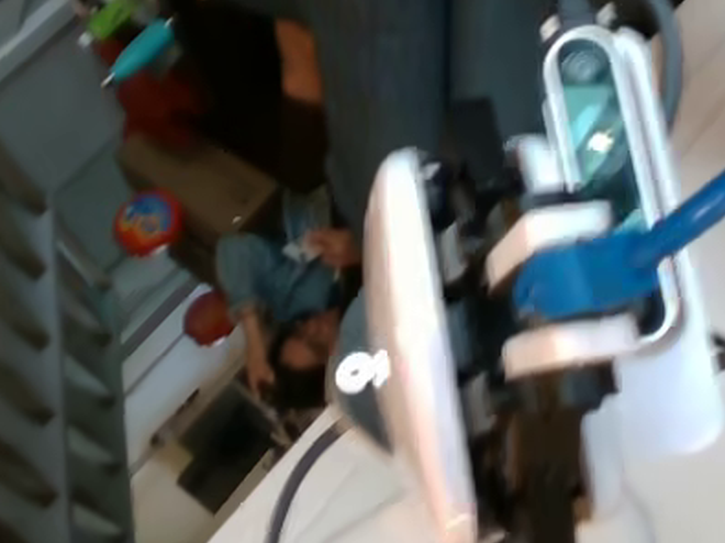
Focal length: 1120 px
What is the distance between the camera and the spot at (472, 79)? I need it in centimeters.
136.8 cm
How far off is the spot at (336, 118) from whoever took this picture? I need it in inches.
57.9 in
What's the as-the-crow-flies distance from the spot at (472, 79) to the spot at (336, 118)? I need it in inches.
7.9 in
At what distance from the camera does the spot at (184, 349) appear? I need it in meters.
4.633 m
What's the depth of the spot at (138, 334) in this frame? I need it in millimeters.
4696 mm
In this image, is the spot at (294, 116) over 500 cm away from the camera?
nope
